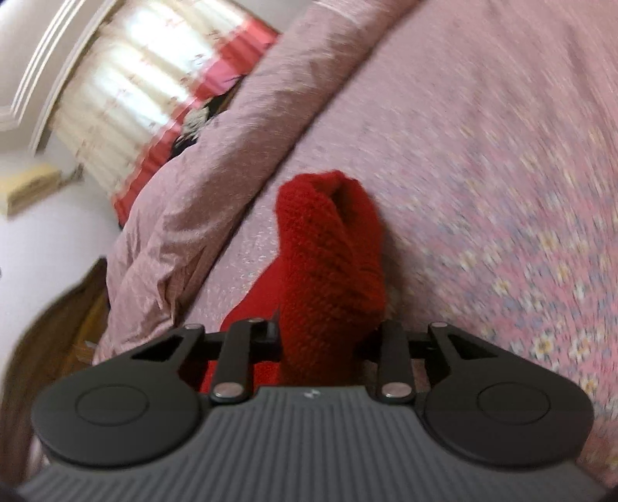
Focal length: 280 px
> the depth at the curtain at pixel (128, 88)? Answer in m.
2.031
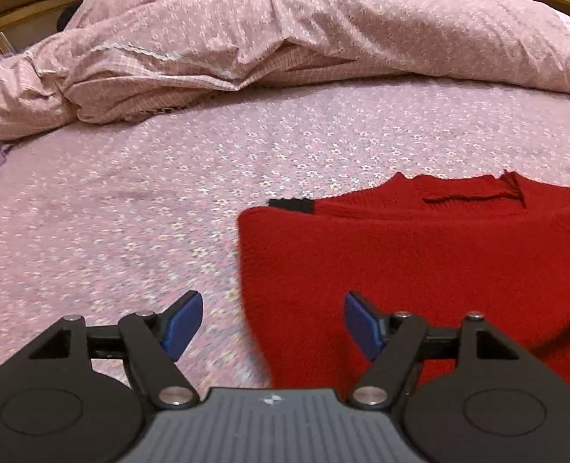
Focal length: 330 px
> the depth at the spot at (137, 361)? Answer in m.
0.071
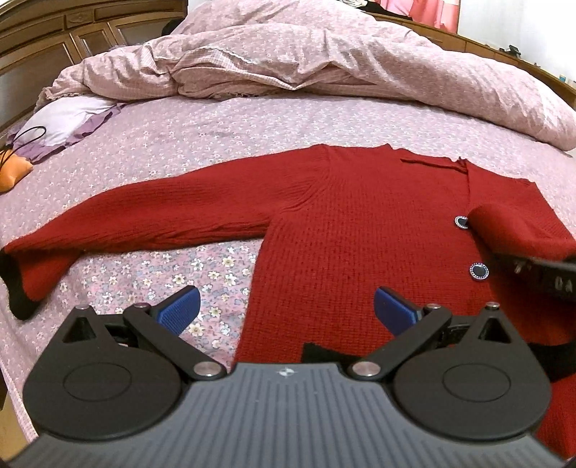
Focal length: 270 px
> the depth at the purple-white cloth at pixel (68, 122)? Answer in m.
0.489
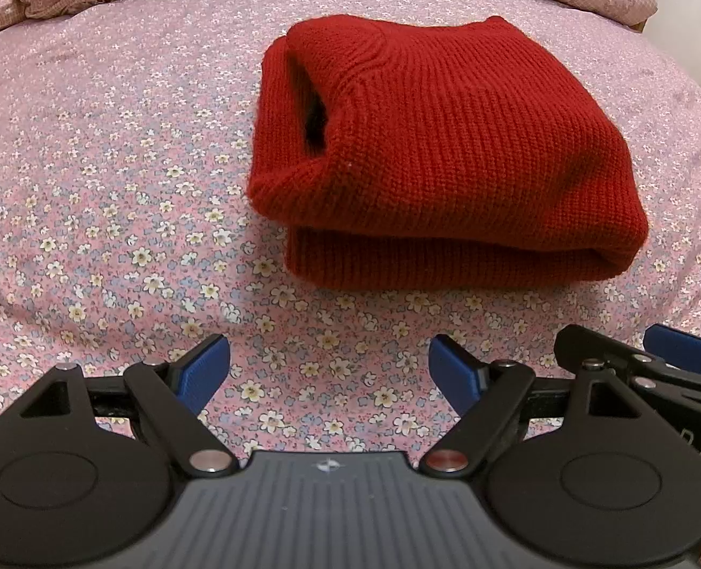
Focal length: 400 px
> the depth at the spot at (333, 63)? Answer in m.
0.162
